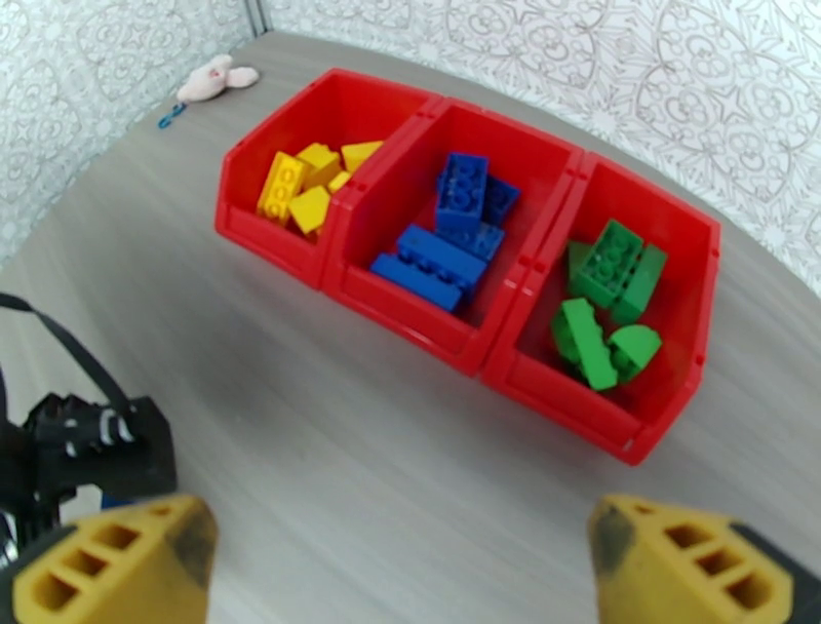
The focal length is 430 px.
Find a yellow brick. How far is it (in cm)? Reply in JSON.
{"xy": [309, 206], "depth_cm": 32.2}
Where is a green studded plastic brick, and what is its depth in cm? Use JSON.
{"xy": [599, 280], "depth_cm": 27.6}
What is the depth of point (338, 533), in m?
0.244
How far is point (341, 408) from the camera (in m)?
0.283
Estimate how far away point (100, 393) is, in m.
0.291
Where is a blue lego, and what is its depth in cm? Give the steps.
Position in the image: (445, 296)
Endpoints: (377, 259), (459, 302)
Span in the image = sqrt((459 - 377)**2 + (302 - 259)**2) = 93 px
Real span ~ 6.3 cm
Distance = focal length * real span / span in the image = 430 * 6.3 / 93 = 29.1 cm
